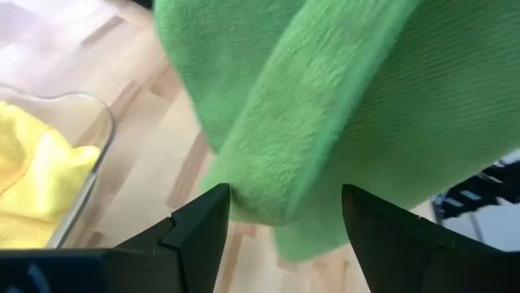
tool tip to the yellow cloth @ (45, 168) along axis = 63 mm
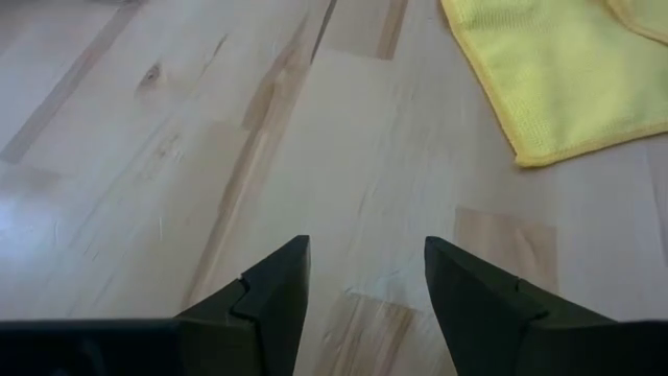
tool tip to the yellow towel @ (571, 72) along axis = 96 mm
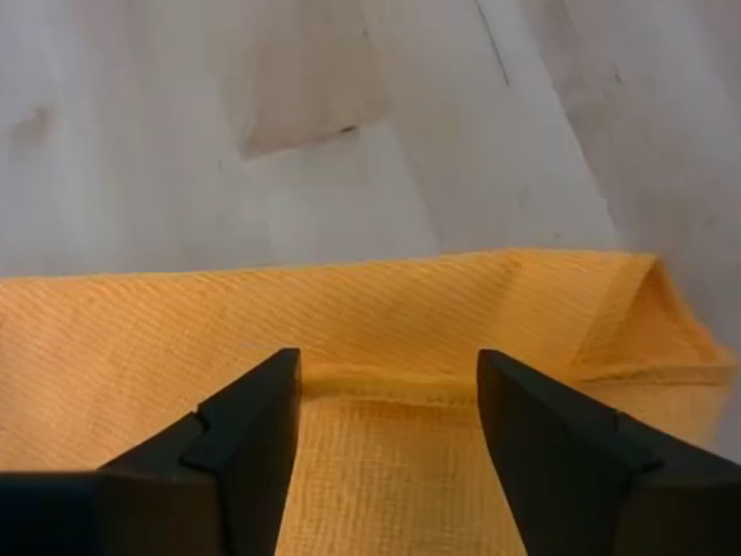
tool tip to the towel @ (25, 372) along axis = 12 mm
